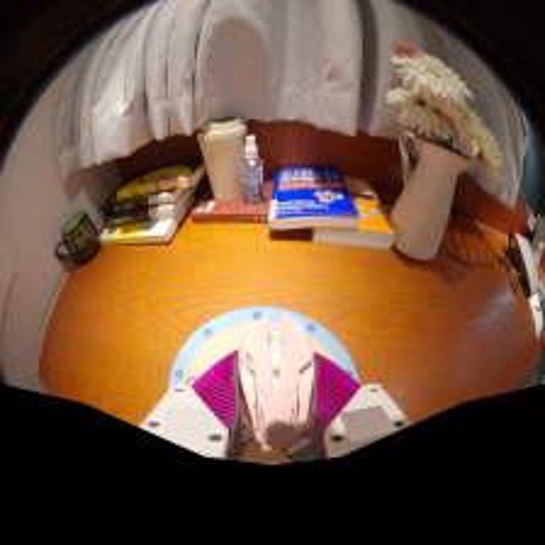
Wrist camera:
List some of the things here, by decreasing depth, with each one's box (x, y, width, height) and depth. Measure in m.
red book: [190, 180, 82, 44], 0.394 m
blue book: [268, 165, 90, 64], 0.365 m
orange book: [345, 175, 49, 61], 0.359 m
clear spray bottle: [241, 134, 22, 73], 0.341 m
yellow book: [311, 175, 86, 73], 0.331 m
white travel cup: [197, 119, 49, 81], 0.307 m
white pitcher vase: [389, 131, 81, 129], 0.290 m
round blue mouse pad: [168, 307, 192, 82], 0.251 m

